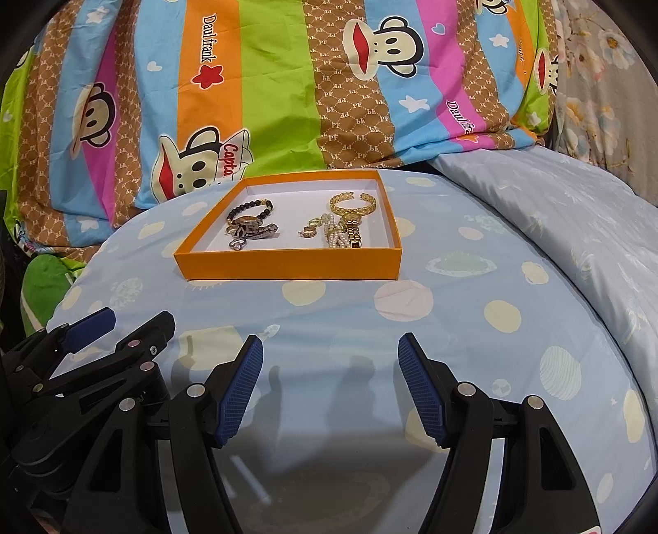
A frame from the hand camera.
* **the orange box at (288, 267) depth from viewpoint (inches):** 8.2
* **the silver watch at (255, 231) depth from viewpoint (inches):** 10.6
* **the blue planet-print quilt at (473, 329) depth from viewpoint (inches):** 6.4
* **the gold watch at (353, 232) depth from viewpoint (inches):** 10.2
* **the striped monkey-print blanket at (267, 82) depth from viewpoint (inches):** 15.2
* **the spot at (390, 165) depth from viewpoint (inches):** 16.7
